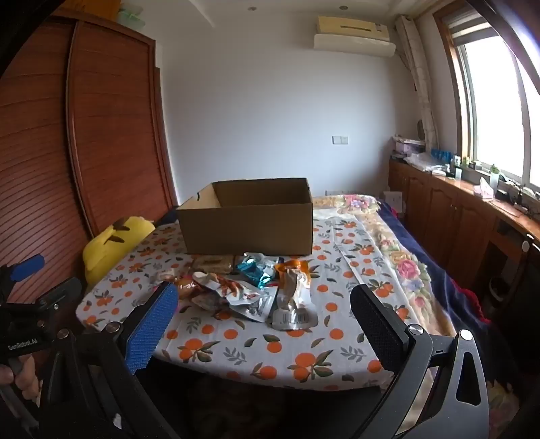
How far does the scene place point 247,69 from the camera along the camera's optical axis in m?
1.755

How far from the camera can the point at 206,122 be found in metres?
2.047

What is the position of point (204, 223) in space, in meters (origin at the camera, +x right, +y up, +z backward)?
(-0.134, 0.000, -0.449)

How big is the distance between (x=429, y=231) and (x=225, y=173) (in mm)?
2147

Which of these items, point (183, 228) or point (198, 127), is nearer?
point (183, 228)

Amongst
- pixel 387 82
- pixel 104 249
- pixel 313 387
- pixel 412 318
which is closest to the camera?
pixel 313 387

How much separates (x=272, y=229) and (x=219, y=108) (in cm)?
204.7

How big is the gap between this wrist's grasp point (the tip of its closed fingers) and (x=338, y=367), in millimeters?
194

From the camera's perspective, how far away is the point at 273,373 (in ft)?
0.703

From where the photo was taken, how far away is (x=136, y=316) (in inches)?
2.72

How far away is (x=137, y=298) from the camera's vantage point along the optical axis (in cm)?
34.9

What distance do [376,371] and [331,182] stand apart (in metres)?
2.187

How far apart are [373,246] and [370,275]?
4.42 inches

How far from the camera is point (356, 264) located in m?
0.404

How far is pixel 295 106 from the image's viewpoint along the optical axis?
6.210 ft

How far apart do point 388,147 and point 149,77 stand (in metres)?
2.370

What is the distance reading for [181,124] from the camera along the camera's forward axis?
6.793 ft

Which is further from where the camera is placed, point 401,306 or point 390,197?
point 390,197

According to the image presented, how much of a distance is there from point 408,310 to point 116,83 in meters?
1.450

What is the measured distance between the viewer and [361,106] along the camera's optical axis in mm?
1784

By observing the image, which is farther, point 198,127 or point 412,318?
point 198,127

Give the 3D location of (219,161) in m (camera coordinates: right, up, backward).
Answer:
(-0.502, 0.698, -2.229)

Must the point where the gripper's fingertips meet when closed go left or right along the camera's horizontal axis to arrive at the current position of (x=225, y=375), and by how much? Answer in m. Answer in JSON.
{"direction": "left", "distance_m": 0.053}

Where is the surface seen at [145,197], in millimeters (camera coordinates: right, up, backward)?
(-725, 157, -1114)

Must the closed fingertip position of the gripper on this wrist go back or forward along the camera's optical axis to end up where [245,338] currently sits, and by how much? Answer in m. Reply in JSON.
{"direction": "forward", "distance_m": 0.143}

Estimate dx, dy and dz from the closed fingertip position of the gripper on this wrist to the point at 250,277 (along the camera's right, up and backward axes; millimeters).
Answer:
(-28, -65, -253)

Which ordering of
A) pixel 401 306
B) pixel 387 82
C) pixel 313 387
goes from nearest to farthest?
1. pixel 313 387
2. pixel 401 306
3. pixel 387 82
